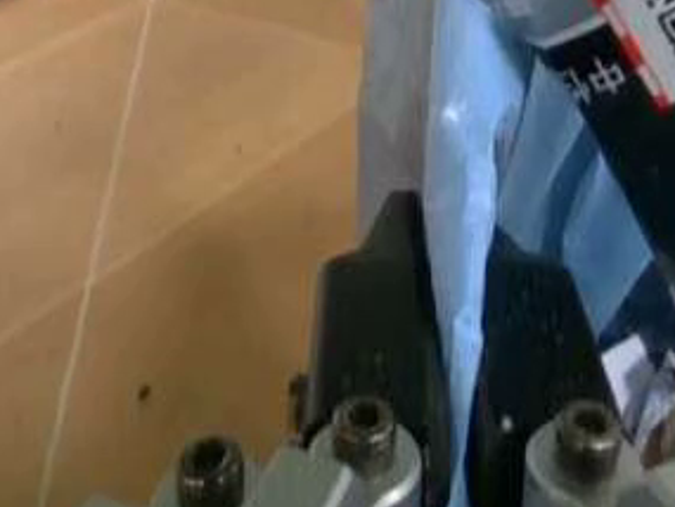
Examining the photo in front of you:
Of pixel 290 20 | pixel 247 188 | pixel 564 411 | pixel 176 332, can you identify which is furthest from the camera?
pixel 290 20

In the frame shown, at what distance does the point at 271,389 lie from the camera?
45.3 centimetres

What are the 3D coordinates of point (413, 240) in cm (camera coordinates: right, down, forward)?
(1.2, -0.2, 12.0)

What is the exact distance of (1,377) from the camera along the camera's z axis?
1.380 feet

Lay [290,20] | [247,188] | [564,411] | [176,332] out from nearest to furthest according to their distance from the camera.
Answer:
[564,411]
[176,332]
[247,188]
[290,20]

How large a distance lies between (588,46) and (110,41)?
1.620 ft

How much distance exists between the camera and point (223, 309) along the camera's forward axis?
1.543ft

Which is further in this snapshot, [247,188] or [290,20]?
[290,20]

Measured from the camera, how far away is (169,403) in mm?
436

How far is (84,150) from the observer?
0.50 metres

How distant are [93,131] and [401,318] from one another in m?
0.44

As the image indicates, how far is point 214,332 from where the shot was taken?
0.46 meters

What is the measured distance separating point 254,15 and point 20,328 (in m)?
0.26

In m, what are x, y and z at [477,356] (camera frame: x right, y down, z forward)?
(0.019, 0.011, 0.104)

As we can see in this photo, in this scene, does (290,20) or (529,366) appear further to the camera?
(290,20)

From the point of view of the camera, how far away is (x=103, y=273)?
18.23 inches

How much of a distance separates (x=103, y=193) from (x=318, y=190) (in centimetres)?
14.0

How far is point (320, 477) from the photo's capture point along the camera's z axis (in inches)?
3.25

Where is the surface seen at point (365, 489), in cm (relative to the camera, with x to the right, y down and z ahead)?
(0.4, 2.1, 8.9)

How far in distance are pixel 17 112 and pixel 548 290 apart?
462 mm

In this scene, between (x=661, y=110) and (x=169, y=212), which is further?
(x=169, y=212)

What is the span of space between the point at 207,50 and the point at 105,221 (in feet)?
0.45

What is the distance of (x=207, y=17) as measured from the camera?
58.0cm
